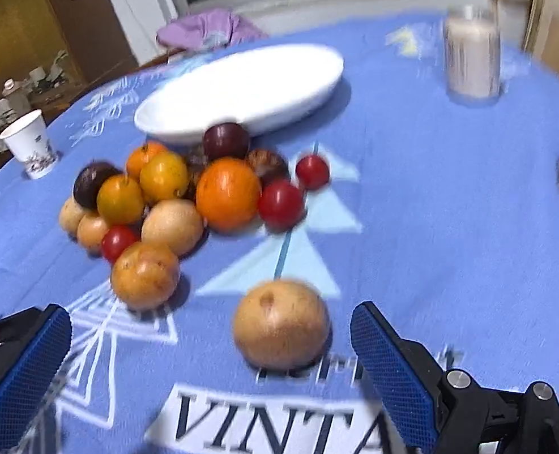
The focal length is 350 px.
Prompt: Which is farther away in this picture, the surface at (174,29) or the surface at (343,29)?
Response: the surface at (174,29)

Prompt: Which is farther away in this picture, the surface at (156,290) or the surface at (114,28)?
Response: the surface at (114,28)

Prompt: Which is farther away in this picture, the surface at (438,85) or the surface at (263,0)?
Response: the surface at (263,0)

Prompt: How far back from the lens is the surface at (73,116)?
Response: approx. 23.4 in

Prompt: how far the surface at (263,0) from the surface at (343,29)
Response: approx. 39.6 in

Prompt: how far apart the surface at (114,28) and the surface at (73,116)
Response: approx. 39.5 in

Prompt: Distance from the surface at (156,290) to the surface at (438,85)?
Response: approx. 14.6 in

